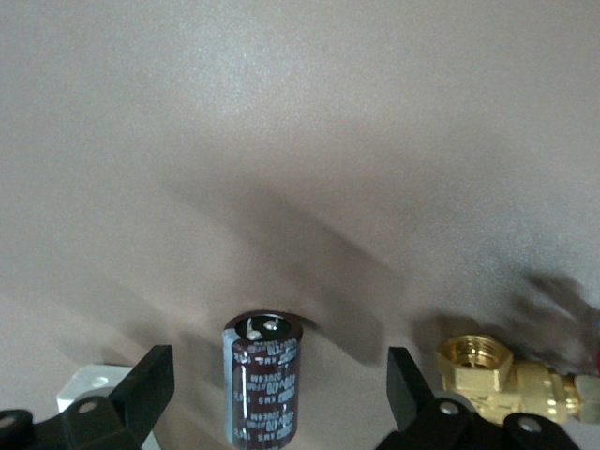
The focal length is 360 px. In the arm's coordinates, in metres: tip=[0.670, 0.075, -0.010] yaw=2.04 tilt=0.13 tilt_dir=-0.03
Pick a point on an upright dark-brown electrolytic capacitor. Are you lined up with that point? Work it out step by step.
Upright dark-brown electrolytic capacitor: pixel (262, 381)
Going straight down, the gripper lands at: (280, 366)
Gap right in the image ≈ -0.002 m
Gap up in the image ≈ 0.014 m (as if seen from straight overhead; perspective puts the point's pixel below the landing spot)
Image right, in the arm's axes = (cos(yaw), sin(yaw)) = (cos(2.04), sin(2.04)) = (-0.452, 0.892)
Image up, in the arm's axes = (-sin(yaw), cos(yaw)) = (-0.892, -0.452)
Move = gap right × image right + gap up × image up = -0.002 × (-0.452, 0.892) + 0.014 × (-0.892, -0.452) = (-0.012, -0.008) m
Goal = tip + move = (0.670, 0.075) + (-0.012, -0.008) = (0.658, 0.067) m
Distance to move = √((-0.012)² + (-0.008)²) = 0.014 m
Lined up (within 0.02 m)? 0.014 < 0.02, so yes
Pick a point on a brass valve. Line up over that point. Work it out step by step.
Brass valve: pixel (483, 370)
Going straight down, the gripper lands at: (280, 366)
Gap right in the image ≈ 0.077 m
Gap up in the image ≈ 0.018 m
Image right, in the arm's axes = (cos(yaw), sin(yaw)) = (cos(2.04), sin(2.04)) = (-0.452, 0.892)
Image up, in the arm's axes = (-sin(yaw), cos(yaw)) = (-0.892, -0.452)
Move = gap right × image right + gap up × image up = 0.077 × (-0.452, 0.892) + 0.018 × (-0.892, -0.452) = (-0.051, 0.061) m
Goal = tip + move = (0.670, 0.075) + (-0.051, 0.061) = (0.619, 0.136) m
Distance to move = √((-0.051)² + 0.061²) = 0.080 m
Lined up to begin with (within 0.02 m)? 0.080 ≥ 0.02, so no
